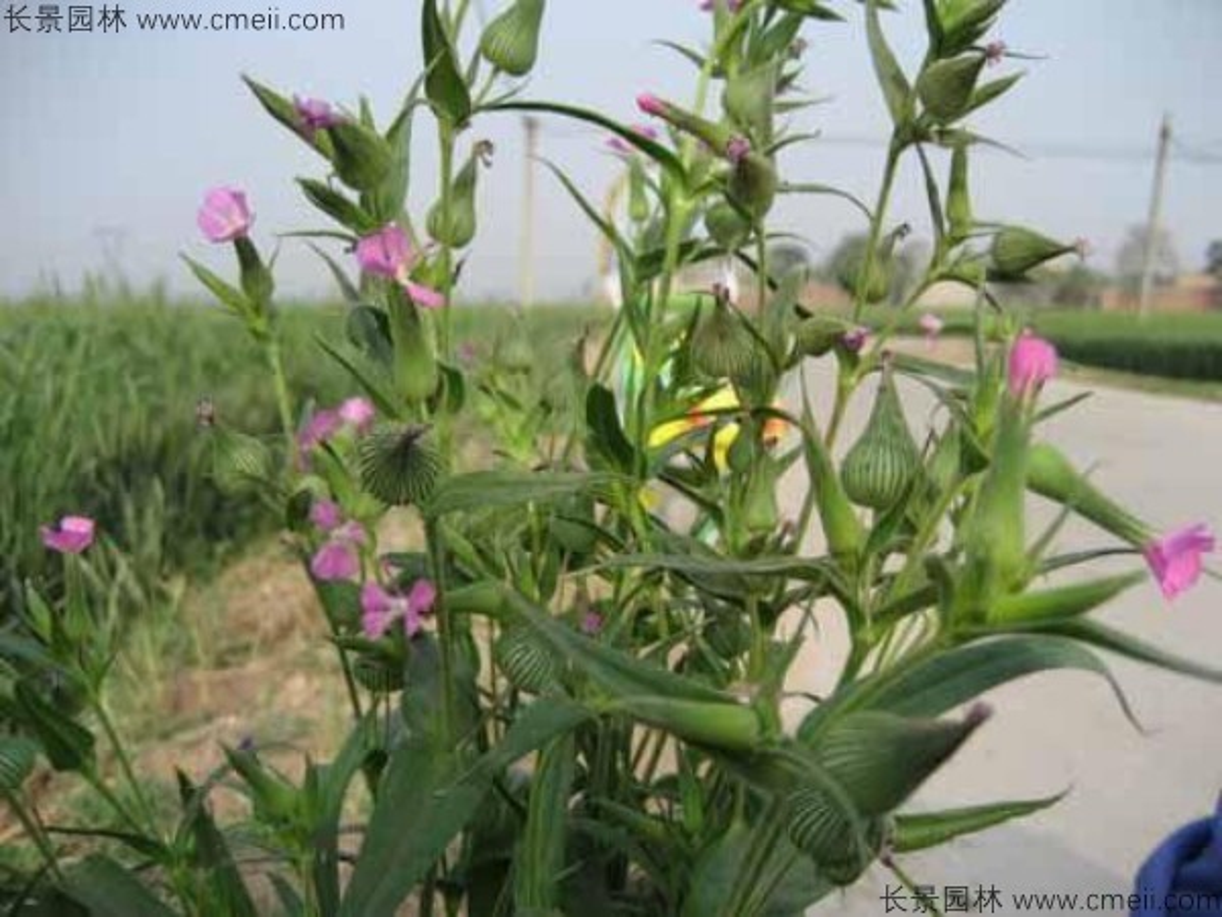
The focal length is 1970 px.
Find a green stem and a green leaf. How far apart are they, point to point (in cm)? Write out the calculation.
Green stem: pixel (876, 225), depth ≈ 39.1 cm
Green leaf: pixel (605, 125), depth ≈ 38.7 cm
Offset in the image plane ≈ 5.7 cm
Depth offset = 39.1 − 38.7 = 0.4 cm
Distance = √(offset in the image plane² + depth offset²) = √(5.7² + 0.4²) = 5.7 cm
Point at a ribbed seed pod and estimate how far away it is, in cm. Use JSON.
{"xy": [882, 453], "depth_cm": 35.1}
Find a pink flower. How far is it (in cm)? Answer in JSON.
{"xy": [396, 263], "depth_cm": 36.0}
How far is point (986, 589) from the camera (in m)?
0.301
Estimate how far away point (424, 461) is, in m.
0.354
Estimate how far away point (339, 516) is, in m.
0.420
